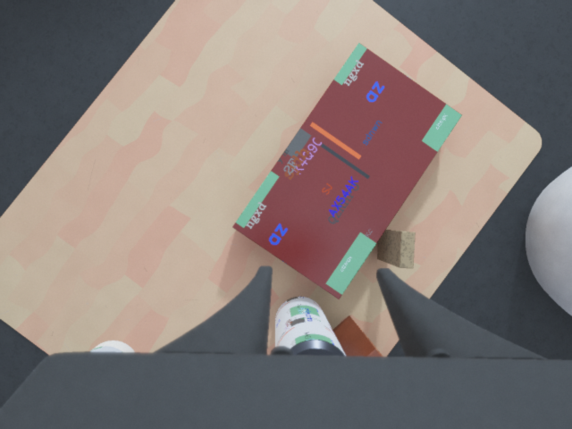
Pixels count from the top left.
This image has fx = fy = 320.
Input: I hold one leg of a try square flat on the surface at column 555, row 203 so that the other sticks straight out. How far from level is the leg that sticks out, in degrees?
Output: 13
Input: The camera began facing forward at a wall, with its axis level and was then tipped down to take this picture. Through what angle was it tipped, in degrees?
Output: 88
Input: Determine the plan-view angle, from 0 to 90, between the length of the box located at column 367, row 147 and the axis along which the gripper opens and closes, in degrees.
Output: 57
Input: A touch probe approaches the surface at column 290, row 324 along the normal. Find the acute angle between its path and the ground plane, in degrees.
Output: 0
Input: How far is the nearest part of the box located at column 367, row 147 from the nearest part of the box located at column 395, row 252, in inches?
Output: 0.2
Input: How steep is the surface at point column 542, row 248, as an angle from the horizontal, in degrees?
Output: 75
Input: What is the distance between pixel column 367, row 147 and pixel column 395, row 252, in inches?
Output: 4.1
